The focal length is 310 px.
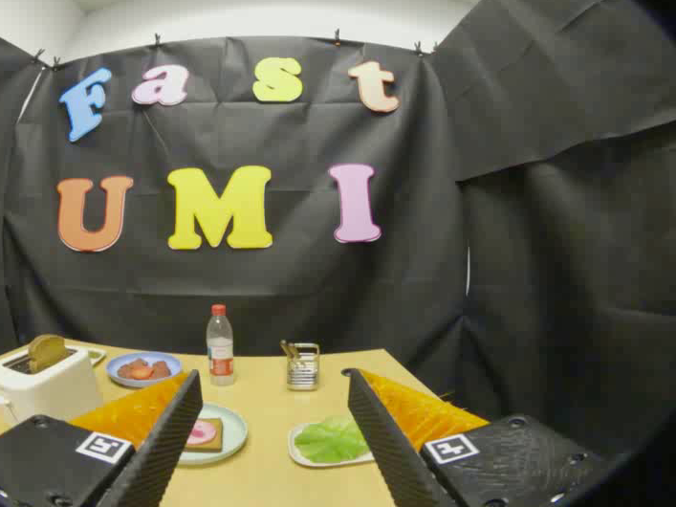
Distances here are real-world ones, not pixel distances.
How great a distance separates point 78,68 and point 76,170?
66.8 centimetres

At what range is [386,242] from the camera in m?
1.130

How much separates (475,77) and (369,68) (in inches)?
17.84

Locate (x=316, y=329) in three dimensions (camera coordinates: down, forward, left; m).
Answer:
(0.316, 1.086, 0.073)

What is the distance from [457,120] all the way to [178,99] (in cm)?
111.5

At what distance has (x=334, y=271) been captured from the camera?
1.092 meters

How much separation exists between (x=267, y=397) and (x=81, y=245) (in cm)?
88.6

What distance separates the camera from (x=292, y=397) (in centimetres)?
65.0

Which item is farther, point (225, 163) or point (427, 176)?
point (427, 176)

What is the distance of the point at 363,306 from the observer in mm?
1136

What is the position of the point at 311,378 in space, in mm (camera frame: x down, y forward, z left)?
(350, 695, 54)

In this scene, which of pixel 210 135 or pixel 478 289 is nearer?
pixel 210 135

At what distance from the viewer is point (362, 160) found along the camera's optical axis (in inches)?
43.09

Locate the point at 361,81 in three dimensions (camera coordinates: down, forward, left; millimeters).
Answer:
(-791, 1069, -128)

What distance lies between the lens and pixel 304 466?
377 mm

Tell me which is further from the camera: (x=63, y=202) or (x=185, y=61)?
(x=185, y=61)

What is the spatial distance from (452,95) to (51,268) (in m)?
1.792

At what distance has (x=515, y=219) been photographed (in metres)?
0.909

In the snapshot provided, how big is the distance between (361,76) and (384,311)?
108.0 cm

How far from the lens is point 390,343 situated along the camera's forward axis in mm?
1144

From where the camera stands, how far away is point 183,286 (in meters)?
0.960
